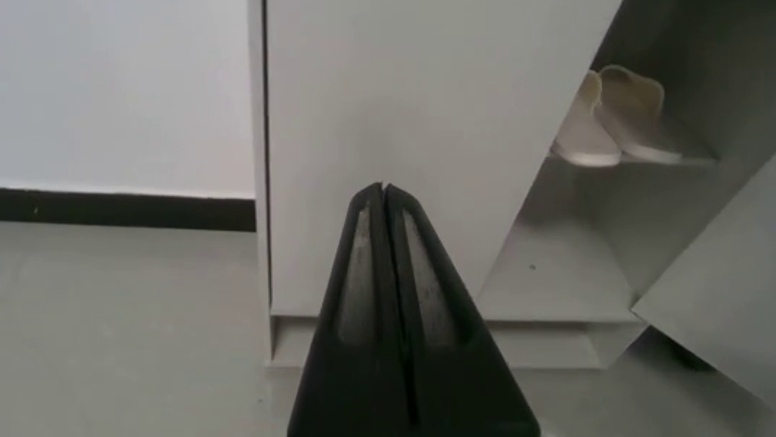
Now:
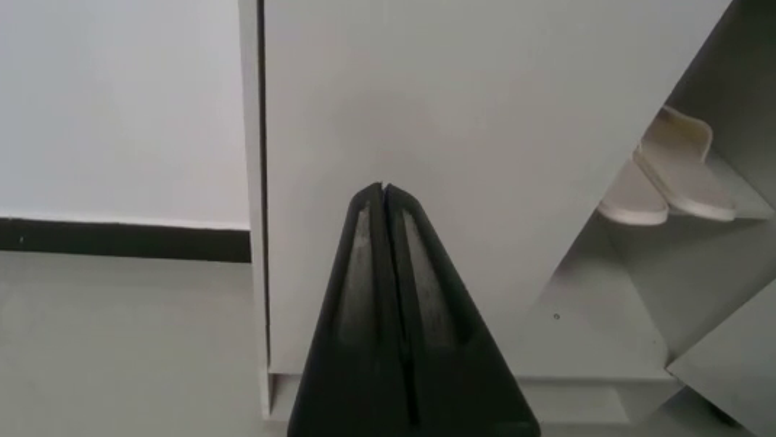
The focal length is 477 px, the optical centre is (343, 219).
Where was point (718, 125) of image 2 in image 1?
[670, 86]
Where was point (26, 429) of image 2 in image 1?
[49, 376]
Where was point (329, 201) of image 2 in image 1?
[326, 136]
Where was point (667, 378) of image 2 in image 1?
[632, 318]
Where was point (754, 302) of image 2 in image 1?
[700, 238]
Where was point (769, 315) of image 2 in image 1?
[712, 249]
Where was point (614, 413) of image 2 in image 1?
[586, 357]
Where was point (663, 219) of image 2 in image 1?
[616, 162]
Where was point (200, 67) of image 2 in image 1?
[205, 41]
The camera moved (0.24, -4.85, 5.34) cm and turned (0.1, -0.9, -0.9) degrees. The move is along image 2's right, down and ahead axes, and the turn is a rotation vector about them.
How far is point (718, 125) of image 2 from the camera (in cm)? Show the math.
In image 1: (670, 86)
Lens distortion: small
Corrected for the turn = (670, 86) rotated by (-0.1, 0.9, 0.9) degrees = (683, 91)
Disparity in x = 683 - 718 = -35 px
Pixels from centre = 683 - 343 = 340 px
Depth = (focal length * move right - pixels from centre * move ahead) / disparity = (477 * 0.24 - 340 * 5.34) / (-35) = (114.48 - 1815.6) / (-35) = -1701.12 / (-35) = 48.6 cm
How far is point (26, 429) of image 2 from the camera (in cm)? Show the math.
In image 1: (49, 376)
Lens distortion: small
Corrected for the turn = (49, 376) rotated by (-0.1, 0.9, 0.9) degrees = (57, 371)
Disparity in y = 371 - 429 = -58 px
Pixels from centre = 371 - 219 = 152 px
Depth = (focal length * move down - pixels from centre * move ahead) / disparity = (477 * (-4.85) - 152 * 5.34) / (-58) = (-2313.45 - 811.68) / (-58) = -3125.13 / (-58) = 53.9 cm
